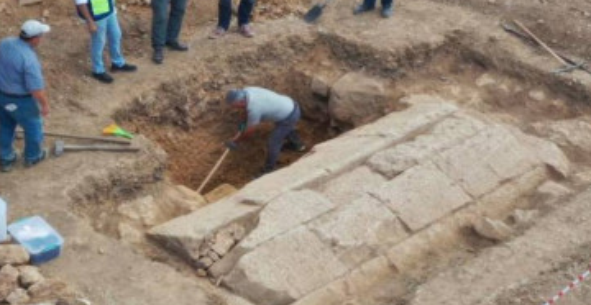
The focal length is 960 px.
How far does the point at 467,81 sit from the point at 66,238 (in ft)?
15.8

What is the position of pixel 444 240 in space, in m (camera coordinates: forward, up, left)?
(7.74, -0.69, -1.17)

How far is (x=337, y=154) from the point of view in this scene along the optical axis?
327 inches

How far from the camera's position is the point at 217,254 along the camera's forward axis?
23.5 ft

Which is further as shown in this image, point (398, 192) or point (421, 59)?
point (421, 59)

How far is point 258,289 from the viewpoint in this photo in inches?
270

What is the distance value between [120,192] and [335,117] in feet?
8.91

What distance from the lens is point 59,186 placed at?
7565 millimetres

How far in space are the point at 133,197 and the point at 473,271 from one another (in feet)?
9.21

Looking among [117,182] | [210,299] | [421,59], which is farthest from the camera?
[421,59]

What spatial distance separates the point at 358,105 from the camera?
964cm

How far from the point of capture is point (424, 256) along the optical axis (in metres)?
7.58

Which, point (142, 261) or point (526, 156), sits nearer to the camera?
point (142, 261)

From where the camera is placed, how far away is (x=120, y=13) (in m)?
9.93

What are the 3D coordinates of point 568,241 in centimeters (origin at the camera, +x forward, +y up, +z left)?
(752, -68, -207)

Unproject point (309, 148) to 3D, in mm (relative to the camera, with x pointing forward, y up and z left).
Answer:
(9989, 44, -140)

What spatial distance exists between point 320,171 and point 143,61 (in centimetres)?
248

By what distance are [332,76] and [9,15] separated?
336 cm

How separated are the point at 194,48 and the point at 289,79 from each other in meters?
1.05

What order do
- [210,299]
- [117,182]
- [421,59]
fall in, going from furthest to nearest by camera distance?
[421,59], [117,182], [210,299]

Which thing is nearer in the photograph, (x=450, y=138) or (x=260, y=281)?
(x=260, y=281)

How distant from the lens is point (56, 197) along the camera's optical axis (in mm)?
7435

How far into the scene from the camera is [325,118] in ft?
32.9
